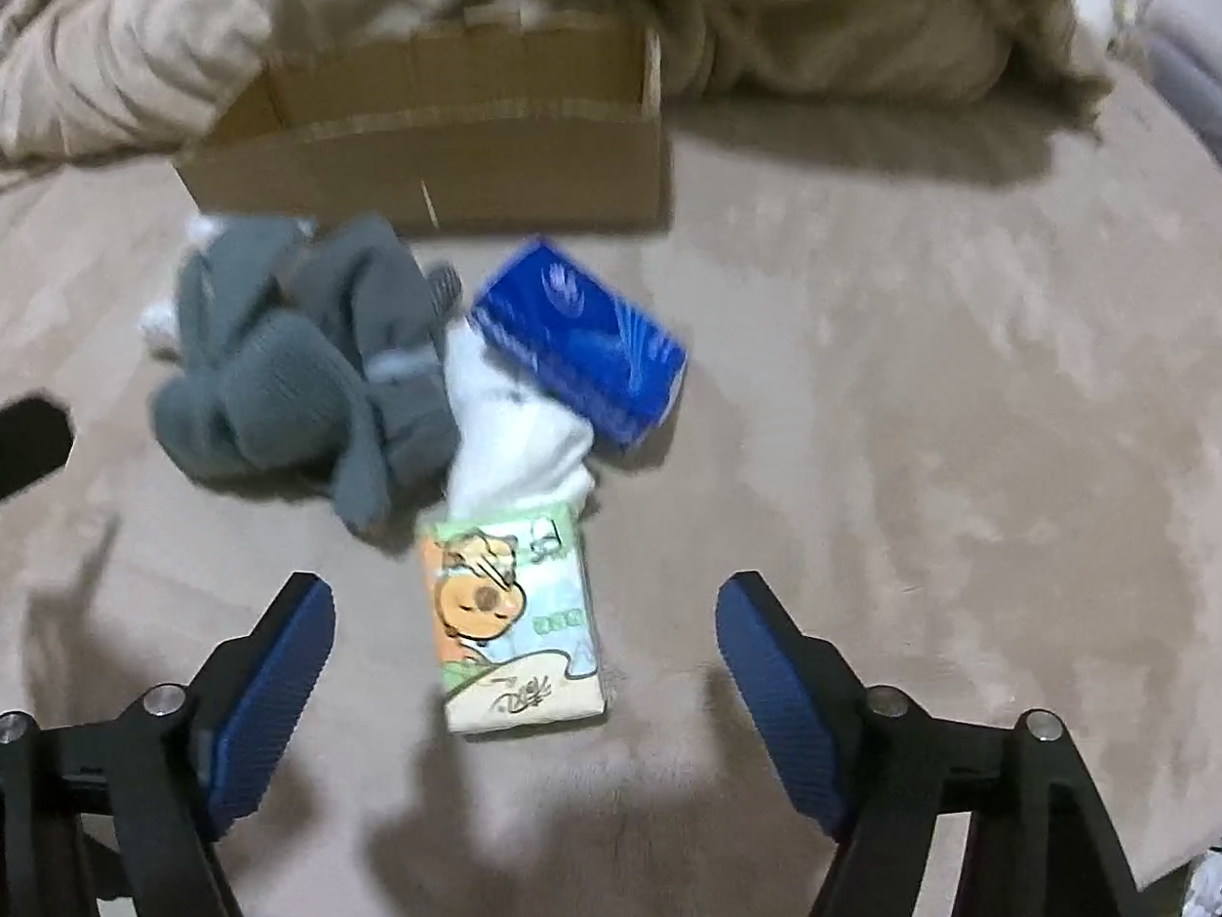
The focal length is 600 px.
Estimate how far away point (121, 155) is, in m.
0.46
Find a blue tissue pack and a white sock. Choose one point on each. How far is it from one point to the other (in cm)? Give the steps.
Blue tissue pack: at (583, 344), depth ≈ 19.8 cm
White sock: at (515, 442), depth ≈ 19.1 cm
Offset in the image plane ≈ 3.9 cm
Depth offset = 19.8 - 19.1 = 0.7 cm
Straight-line distance = sqrt(offset in the image plane^2 + depth offset^2) = sqrt(3.9^2 + 0.7^2) = 4.0 cm
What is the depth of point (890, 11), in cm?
28.4
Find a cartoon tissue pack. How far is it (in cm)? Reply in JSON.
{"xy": [515, 617], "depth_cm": 16.1}
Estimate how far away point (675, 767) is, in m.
0.16
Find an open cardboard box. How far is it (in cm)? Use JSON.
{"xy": [437, 159], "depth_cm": 25.7}
